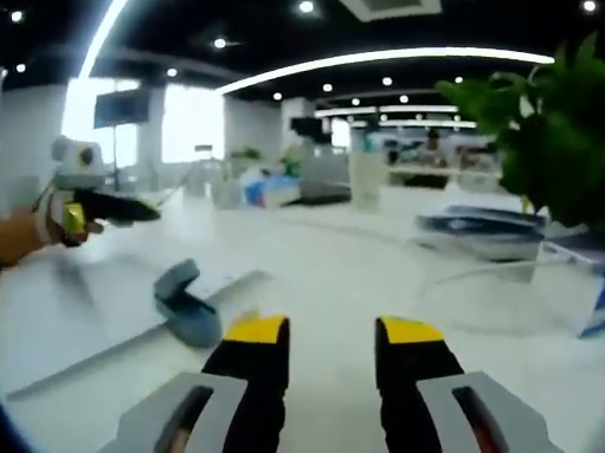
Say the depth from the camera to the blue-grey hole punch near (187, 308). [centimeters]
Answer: It's roughly 15.4 centimeters from the lens.
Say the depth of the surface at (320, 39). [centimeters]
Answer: It's roughly 306.5 centimeters from the lens.
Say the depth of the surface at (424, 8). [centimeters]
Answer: It's roughly 160.7 centimeters from the lens.
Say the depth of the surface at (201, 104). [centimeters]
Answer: It's roughly 451.2 centimeters from the lens.
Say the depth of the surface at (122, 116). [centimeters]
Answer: It's roughly 163.9 centimeters from the lens.
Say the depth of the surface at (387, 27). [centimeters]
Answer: It's roughly 249.9 centimeters from the lens.
